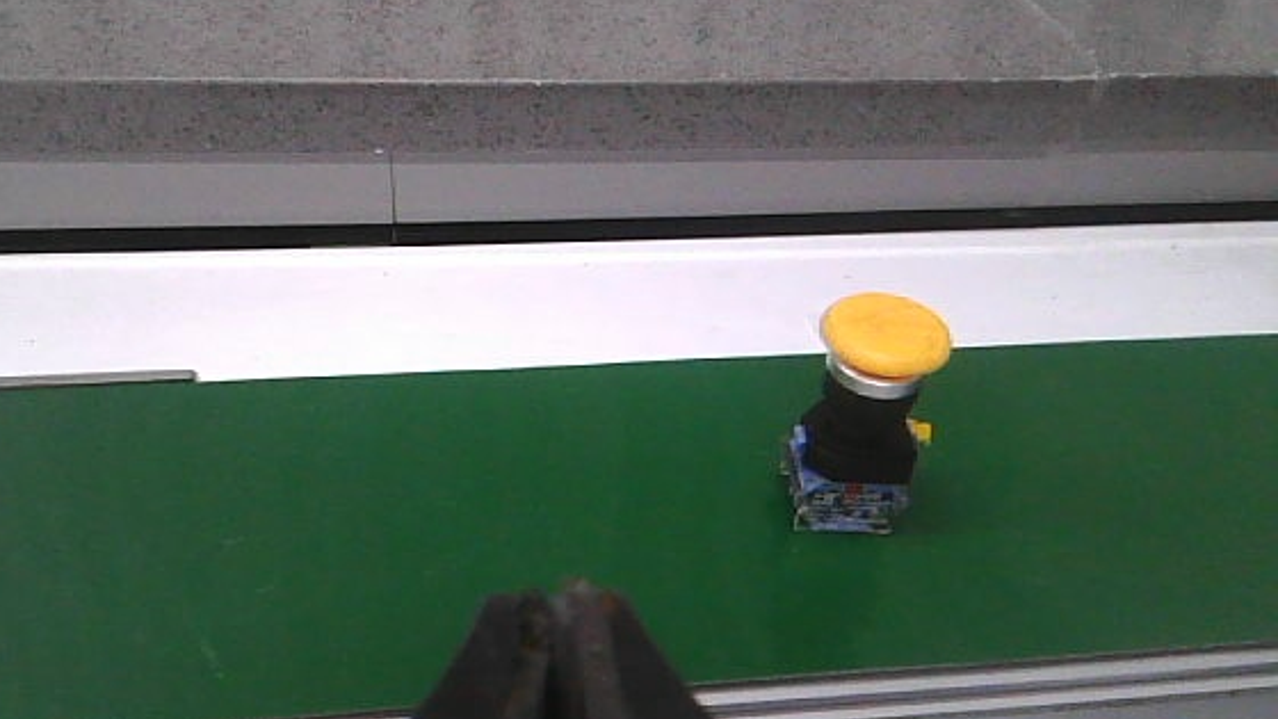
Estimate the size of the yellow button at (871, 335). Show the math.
True span ≈ 3.5 cm
Endpoints: (822, 335), (948, 335)
Span in the image = 948 - 822 = 126 px
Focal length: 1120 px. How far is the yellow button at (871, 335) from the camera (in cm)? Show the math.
Depth = focal length × true span / span in the image = 1120 × 3.5 / 126 = 31.1 cm
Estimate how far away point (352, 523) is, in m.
0.361
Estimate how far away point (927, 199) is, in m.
0.638
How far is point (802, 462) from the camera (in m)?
0.360
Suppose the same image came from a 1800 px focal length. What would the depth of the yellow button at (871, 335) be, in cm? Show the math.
Depth = focal length × true span / span in the image = 1800 × 3.5 / 126 = 50.0 cm
